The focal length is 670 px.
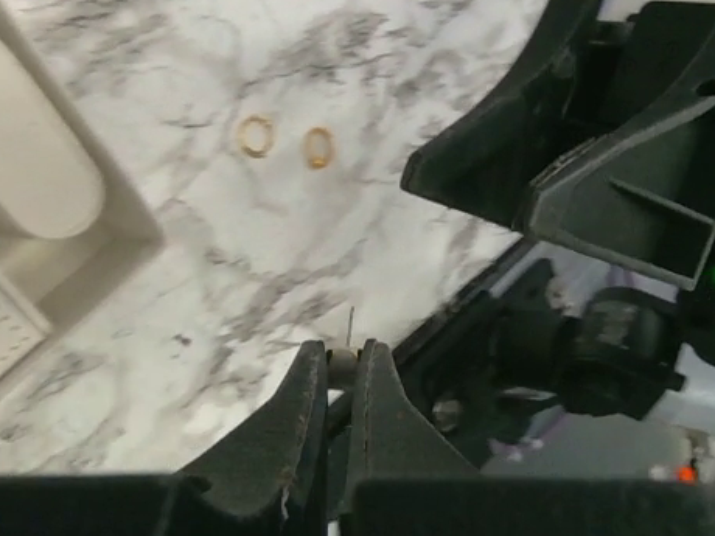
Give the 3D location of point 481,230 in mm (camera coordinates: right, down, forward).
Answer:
(99, -30, 538)

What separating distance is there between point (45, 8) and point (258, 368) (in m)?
0.209

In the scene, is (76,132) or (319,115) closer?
(76,132)

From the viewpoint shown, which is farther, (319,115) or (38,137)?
(319,115)

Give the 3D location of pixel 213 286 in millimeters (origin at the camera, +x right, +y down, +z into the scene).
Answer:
(-76, 10, 362)

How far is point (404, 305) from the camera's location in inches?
18.74

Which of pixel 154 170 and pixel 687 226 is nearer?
pixel 687 226

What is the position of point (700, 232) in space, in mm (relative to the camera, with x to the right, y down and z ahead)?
(116, -12, 224)

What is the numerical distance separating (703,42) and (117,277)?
0.224m

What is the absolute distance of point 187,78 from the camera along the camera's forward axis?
343 mm

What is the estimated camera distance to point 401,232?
0.469 meters

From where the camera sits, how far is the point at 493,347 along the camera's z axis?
0.533 m

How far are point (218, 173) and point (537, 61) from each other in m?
0.179

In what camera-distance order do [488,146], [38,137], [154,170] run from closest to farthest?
1. [38,137]
2. [488,146]
3. [154,170]

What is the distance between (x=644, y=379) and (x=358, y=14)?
30.0 cm

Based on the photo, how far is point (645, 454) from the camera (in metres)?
0.807

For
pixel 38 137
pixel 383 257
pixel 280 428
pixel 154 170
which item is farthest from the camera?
pixel 383 257

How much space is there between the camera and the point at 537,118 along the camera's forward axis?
0.251 m

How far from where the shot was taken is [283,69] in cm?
38.6

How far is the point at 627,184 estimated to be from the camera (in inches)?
8.13

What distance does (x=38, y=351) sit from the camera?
8.64 inches

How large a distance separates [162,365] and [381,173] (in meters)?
0.194

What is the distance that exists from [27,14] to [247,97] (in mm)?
116
